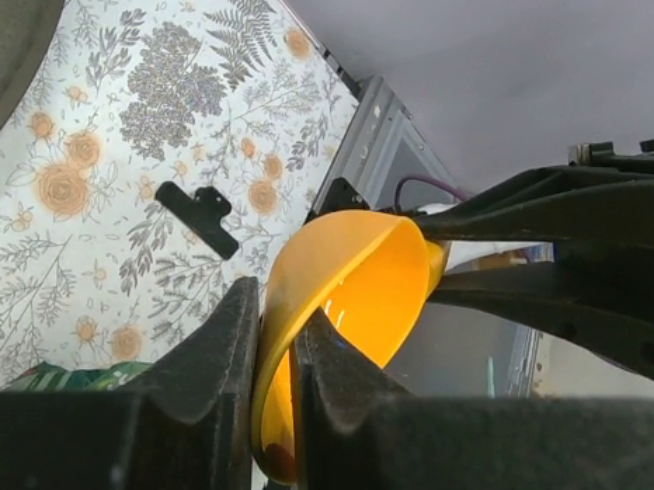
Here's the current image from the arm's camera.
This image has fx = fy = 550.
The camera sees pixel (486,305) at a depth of 0.243 m.
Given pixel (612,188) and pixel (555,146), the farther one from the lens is pixel (555,146).
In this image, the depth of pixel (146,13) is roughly 0.524 m.
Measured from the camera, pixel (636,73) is 0.661 m away.
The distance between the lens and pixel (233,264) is 0.562 m.
